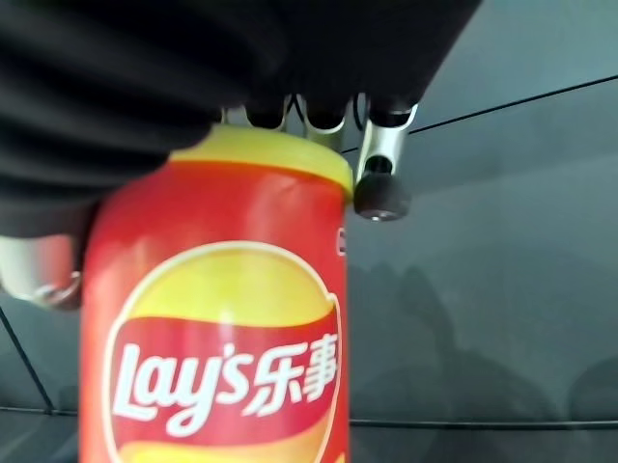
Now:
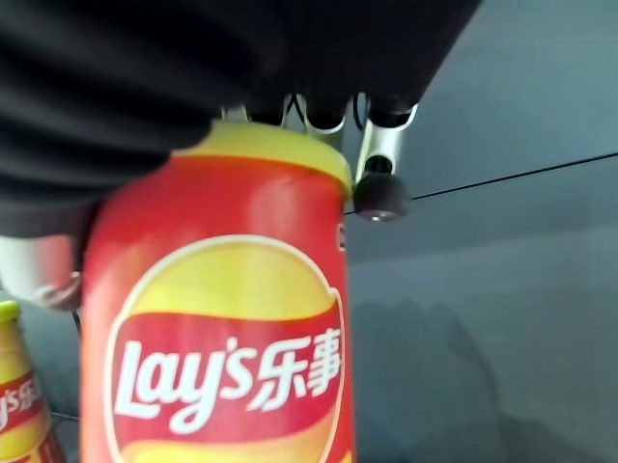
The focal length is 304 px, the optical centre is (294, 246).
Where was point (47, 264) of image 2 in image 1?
on the gripper
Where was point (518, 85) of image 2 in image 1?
hidden
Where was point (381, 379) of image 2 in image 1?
hidden
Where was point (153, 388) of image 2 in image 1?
moved
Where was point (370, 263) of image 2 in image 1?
hidden
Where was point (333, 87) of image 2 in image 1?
on the gripper
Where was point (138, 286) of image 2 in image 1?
moved
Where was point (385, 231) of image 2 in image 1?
hidden
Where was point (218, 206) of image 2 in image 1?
moved
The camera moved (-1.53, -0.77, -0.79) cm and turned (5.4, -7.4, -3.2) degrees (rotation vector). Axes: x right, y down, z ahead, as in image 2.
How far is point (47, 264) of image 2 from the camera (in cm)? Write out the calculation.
Match in image 1: it moves with the camera, so can't triangulate
Estimated depth ≈ 6.8 cm
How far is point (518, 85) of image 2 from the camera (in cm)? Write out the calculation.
Match in image 1: hidden, so can't triangulate
Estimated depth ≈ 15.6 cm
